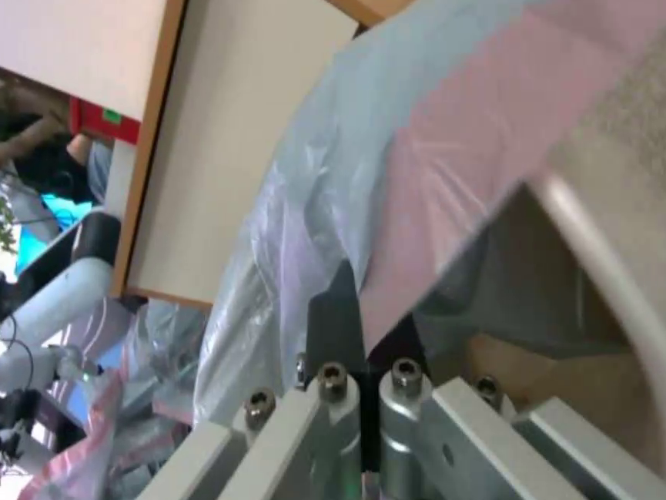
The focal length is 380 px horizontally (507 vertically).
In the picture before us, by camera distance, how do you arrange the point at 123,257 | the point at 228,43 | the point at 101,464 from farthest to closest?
the point at 101,464 → the point at 123,257 → the point at 228,43

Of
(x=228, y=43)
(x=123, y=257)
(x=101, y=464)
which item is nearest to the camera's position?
(x=228, y=43)

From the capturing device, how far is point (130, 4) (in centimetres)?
62.5

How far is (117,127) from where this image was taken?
90.9cm

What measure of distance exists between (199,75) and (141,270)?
229 mm

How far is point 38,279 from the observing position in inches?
52.49

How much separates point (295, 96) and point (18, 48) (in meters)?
0.556

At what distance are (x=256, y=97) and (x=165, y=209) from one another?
15.4cm

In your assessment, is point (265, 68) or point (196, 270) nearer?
point (265, 68)

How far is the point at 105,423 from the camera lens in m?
0.937

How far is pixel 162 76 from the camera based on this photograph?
342mm

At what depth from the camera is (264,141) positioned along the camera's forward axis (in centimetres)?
43.1

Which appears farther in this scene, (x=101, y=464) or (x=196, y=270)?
(x=101, y=464)

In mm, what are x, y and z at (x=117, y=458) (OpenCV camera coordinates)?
(-519, 376, 890)

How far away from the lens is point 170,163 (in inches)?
16.17

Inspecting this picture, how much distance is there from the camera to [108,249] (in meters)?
1.392

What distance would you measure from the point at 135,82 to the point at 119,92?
3.6 cm

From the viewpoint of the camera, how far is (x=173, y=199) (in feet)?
1.442

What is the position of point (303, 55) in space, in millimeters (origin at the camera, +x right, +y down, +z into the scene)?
(-30, -151, 385)

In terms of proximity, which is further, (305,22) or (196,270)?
(196,270)

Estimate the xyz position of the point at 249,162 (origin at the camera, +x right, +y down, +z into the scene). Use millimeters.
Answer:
(-98, -78, 443)

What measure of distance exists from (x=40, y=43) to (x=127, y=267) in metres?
0.402

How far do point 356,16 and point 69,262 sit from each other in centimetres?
149.5
